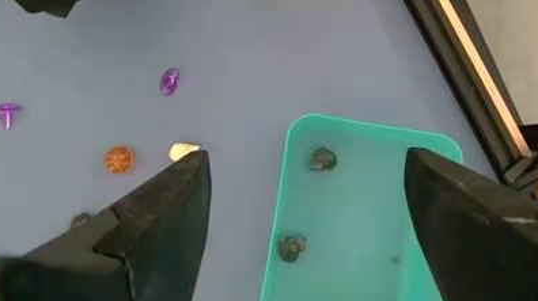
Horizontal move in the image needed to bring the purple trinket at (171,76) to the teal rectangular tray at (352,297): right.
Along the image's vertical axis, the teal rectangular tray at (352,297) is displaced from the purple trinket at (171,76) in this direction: down.
